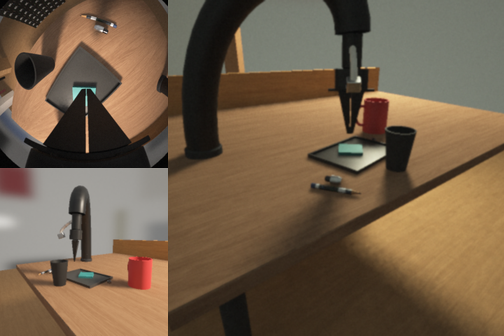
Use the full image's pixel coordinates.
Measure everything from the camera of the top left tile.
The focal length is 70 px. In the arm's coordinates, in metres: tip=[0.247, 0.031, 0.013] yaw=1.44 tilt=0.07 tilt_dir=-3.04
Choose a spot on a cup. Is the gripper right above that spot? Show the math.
Cup: at (28, 69)
Going straight down, the gripper lands at: (86, 78)
Error right in the picture ≈ -0.141 m
Error up in the picture ≈ 0.041 m
Picture right, in the arm's axes = (cos(yaw), sin(yaw)) = (cos(1.44), sin(1.44)) = (0.130, 0.991)
Picture up, in the arm's axes = (-sin(yaw), cos(yaw)) = (-0.991, 0.130)
Move = error right × picture right + error up × picture up = -0.141 × (0.130, 0.991) + 0.041 × (-0.991, 0.130) = (-0.059, -0.134) m
New position = tip + move = (0.247, 0.031) + (-0.059, -0.134) = (0.188, -0.103) m
Length of the move = √((-0.059)² + (-0.134)²) = 0.146 m
Lined up (within 0.02 m)? 0.146 ≥ 0.02, so no
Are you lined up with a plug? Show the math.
Plug: at (100, 29)
Going straight down, the gripper lands at: (86, 78)
Error right in the picture ≈ 0.038 m
Error up in the picture ≈ 0.127 m
Picture right, in the arm's axes = (cos(yaw), sin(yaw)) = (cos(1.44), sin(1.44)) = (0.130, 0.991)
Picture up, in the arm's axes = (-sin(yaw), cos(yaw)) = (-0.991, 0.130)
Move = error right × picture right + error up × picture up = 0.038 × (0.130, 0.991) + 0.127 × (-0.991, 0.130) = (-0.121, 0.054) m
New position = tip + move = (0.247, 0.031) + (-0.121, 0.054) = (0.126, 0.085) m
Length of the move = √((-0.121)² + 0.054²) = 0.133 m
Lined up (within 0.02 m)? 0.133 ≥ 0.02, so no
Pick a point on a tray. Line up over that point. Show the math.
Tray: at (81, 76)
Going straight down, the gripper lands at: (86, 78)
Error right in the picture ≈ -0.012 m
Error up in the picture ≈ 0.006 m
Picture right, in the arm's axes = (cos(yaw), sin(yaw)) = (cos(1.44), sin(1.44)) = (0.130, 0.991)
Picture up, in the arm's axes = (-sin(yaw), cos(yaw)) = (-0.991, 0.130)
Move = error right × picture right + error up × picture up = -0.012 × (0.130, 0.991) + 0.006 × (-0.991, 0.130) = (-0.008, -0.011) m
New position = tip + move = (0.247, 0.031) + (-0.008, -0.011) = (0.239, 0.020) m
Length of the move = √((-0.008)² + (-0.011)²) = 0.014 m
Lined up already (within 0.02 m)? 0.014 < 0.02, so yes
